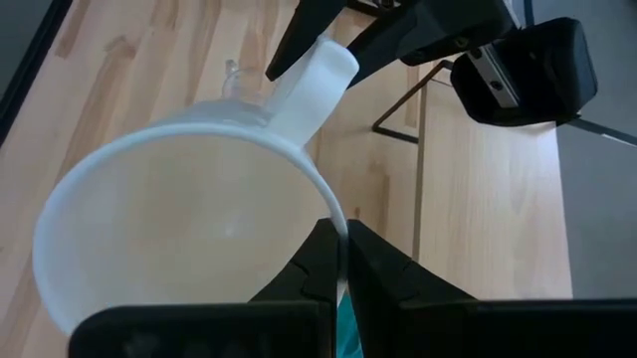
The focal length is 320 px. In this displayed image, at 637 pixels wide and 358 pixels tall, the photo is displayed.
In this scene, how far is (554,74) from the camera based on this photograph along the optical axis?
0.477ft

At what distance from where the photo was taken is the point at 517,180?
38.2 cm

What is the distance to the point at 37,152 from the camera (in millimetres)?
382

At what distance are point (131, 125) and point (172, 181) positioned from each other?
1.162 ft

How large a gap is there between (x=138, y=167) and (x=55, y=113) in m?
0.39

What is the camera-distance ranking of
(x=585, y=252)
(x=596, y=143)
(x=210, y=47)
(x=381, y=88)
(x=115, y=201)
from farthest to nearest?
(x=596, y=143)
(x=585, y=252)
(x=381, y=88)
(x=210, y=47)
(x=115, y=201)

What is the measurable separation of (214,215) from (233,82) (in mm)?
386

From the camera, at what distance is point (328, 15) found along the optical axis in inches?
4.39

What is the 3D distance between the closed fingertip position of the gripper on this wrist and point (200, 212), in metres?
0.07

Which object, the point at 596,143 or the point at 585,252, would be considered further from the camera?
the point at 596,143

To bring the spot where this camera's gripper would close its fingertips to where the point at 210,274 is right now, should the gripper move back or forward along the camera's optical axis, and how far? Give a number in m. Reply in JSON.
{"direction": "forward", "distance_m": 0.026}

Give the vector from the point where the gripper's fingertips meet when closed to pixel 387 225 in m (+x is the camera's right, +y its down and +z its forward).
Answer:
(0.095, 0.049, 0.376)

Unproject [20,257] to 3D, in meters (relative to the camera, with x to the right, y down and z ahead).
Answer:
(-0.322, 0.084, 0.348)

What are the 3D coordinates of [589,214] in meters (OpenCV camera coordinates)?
(1.513, 0.190, 1.779)

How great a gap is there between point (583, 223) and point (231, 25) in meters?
2.07

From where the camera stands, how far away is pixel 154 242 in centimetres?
12.7

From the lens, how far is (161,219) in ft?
0.42

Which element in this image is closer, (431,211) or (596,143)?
(431,211)

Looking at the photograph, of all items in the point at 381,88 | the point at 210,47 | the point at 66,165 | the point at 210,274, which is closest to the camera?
the point at 210,274

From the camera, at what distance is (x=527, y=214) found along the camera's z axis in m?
0.37

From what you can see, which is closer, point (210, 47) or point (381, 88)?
point (210, 47)

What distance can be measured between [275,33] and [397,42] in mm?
453

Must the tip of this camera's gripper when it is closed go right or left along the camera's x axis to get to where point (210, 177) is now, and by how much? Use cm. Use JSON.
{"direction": "left", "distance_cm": 5.5}

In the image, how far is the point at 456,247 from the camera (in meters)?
0.33

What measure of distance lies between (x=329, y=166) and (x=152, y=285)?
0.38 m

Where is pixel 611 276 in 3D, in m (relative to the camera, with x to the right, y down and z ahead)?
(1.579, 0.520, 1.720)

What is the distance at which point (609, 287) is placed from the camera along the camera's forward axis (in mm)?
1699
